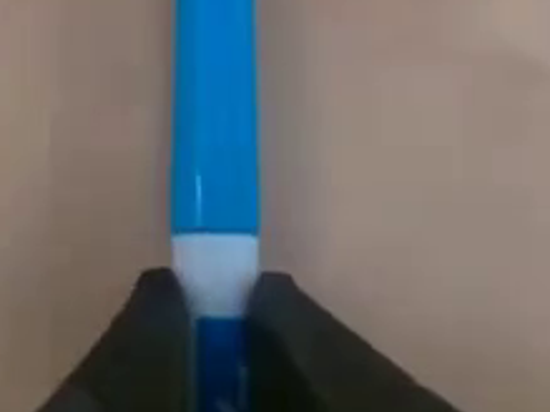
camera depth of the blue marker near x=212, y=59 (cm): 9.5
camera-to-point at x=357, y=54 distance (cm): 10.6
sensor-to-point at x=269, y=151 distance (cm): 10.4
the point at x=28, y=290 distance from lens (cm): 9.6
